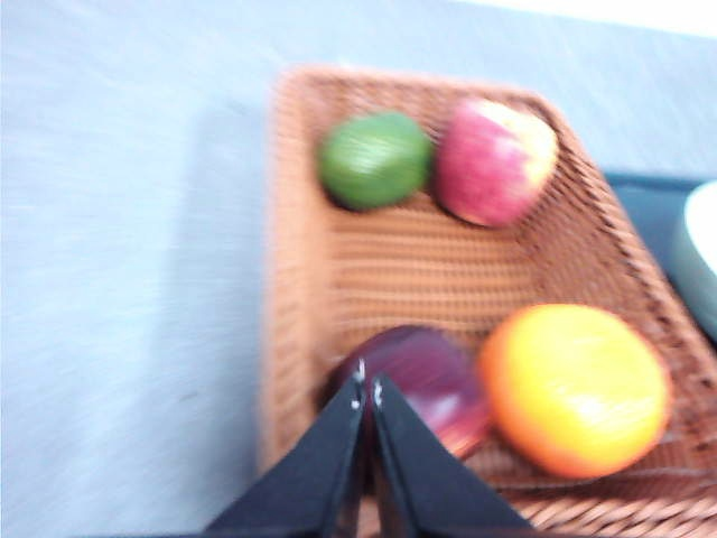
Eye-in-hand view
What distance separates the surface at (149, 149) from the camera?
(1) 14.3 inches (2) 25.4 inches (3) 45.1 inches (4) 80.0 inches
Answer: (1) 14.3 inches
depth of the surface at (614, 461)
(1) 3.6 inches (2) 7.9 inches (3) 5.4 inches (4) 2.5 inches
Answer: (2) 7.9 inches
In this image, which is closer: the surface at (202, 129) or the surface at (629, 40)?
(1) the surface at (629, 40) (2) the surface at (202, 129)
Answer: (2) the surface at (202, 129)
How far from the camera would you say the surface at (202, 83) is?
(1) 31.9 inches (2) 16.9 inches (3) 9.0 inches
Answer: (2) 16.9 inches
Give me the direct distance from the surface at (202, 83) to the surface at (573, 102).
(1) 13.9 inches (2) 25.2 inches (3) 45.8 inches
Answer: (1) 13.9 inches
How far is the surface at (614, 461) to the surface at (520, 408)?
(1) 3.2 inches (2) 1.6 inches
Answer: (2) 1.6 inches
